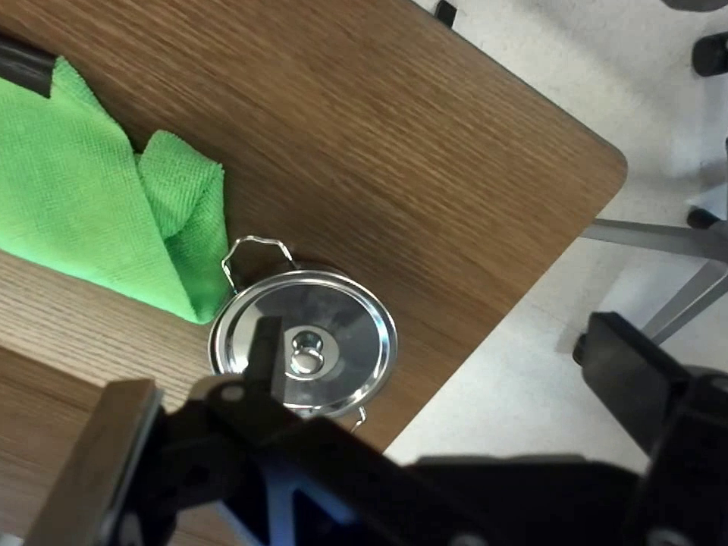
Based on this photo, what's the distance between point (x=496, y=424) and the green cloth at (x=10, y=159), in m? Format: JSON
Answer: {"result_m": 1.212}
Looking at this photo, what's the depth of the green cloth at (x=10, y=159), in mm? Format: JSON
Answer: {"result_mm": 254}
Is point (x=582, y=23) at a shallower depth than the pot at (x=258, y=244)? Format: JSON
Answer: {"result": false}
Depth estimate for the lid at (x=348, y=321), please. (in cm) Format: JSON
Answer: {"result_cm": 29.9}
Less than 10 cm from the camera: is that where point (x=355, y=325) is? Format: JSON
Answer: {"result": false}
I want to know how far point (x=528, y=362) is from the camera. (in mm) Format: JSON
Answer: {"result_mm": 1219}
